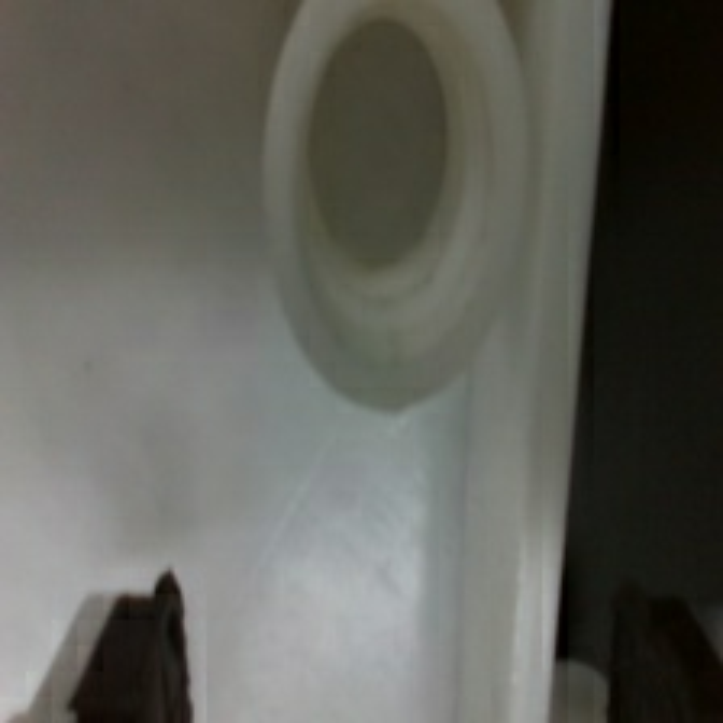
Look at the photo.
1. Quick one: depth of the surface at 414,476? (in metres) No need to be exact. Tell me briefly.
Its depth is about 0.10 m.
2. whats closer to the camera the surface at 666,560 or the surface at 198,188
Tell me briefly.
The surface at 198,188.
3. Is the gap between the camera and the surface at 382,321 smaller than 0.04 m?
no
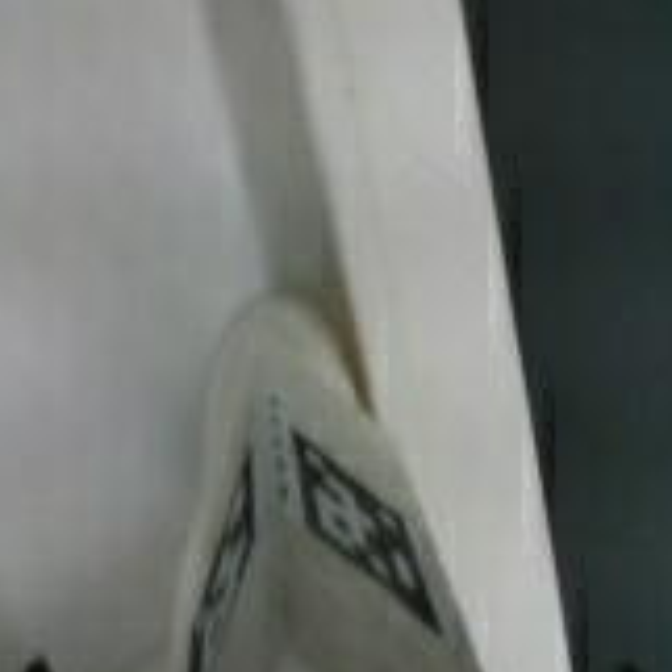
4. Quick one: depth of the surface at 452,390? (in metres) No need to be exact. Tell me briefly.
Its depth is about 0.12 m.
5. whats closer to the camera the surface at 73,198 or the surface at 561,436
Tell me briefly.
The surface at 73,198.
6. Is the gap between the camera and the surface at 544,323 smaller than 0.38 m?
yes
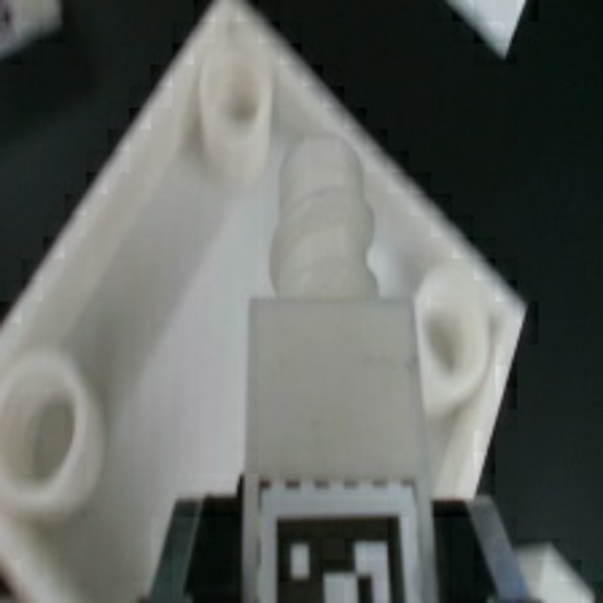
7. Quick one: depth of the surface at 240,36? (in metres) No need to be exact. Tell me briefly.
Its depth is about 0.22 m.
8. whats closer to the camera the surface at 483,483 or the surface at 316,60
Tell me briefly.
The surface at 483,483.
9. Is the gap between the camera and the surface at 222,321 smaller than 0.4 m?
yes
